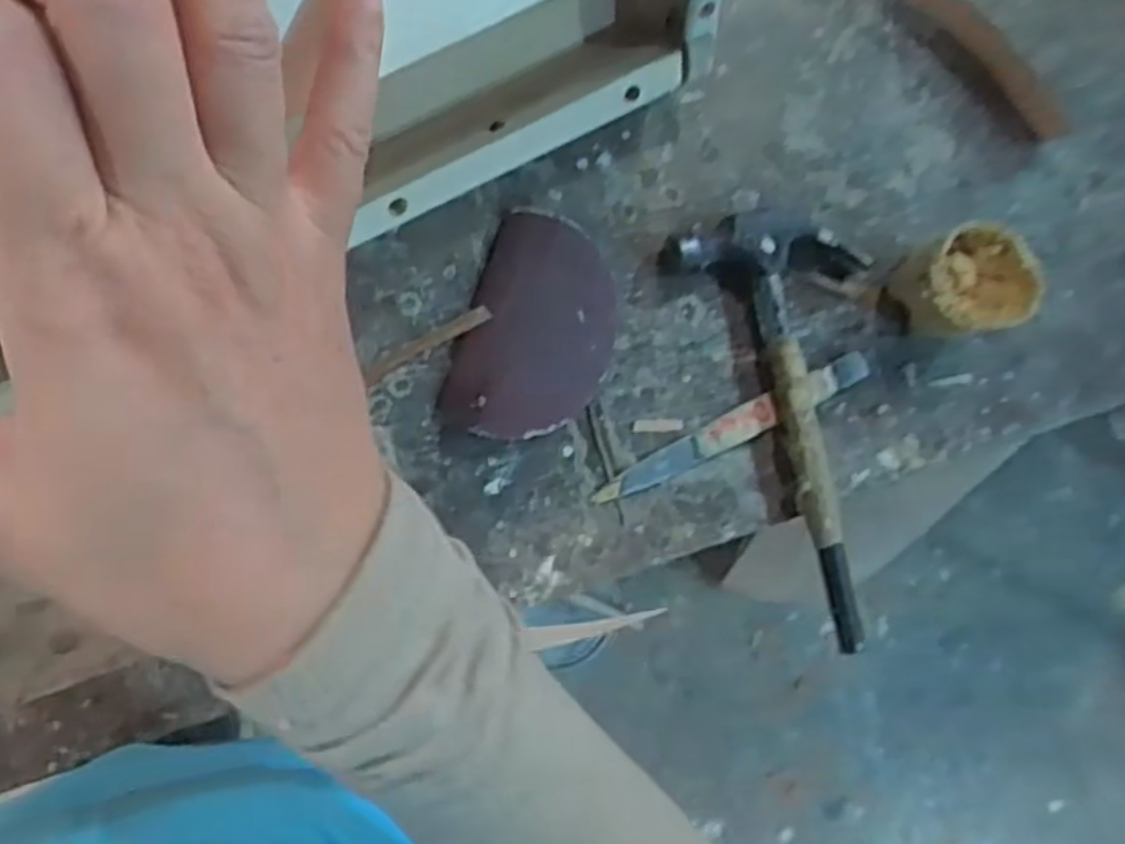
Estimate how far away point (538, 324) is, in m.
0.473
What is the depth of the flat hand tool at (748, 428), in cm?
49.8
